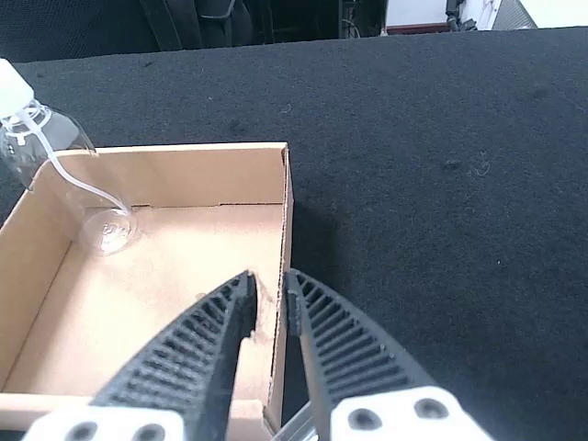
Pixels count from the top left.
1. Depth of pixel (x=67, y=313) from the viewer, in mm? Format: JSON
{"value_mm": 250}
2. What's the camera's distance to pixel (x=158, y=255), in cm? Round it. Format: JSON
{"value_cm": 27}
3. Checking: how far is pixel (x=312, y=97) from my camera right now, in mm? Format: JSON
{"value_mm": 330}
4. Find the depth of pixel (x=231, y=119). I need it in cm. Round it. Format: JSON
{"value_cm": 32}
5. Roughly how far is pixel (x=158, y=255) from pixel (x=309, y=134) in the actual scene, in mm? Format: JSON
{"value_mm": 136}
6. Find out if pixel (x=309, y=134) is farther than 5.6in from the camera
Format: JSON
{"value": true}
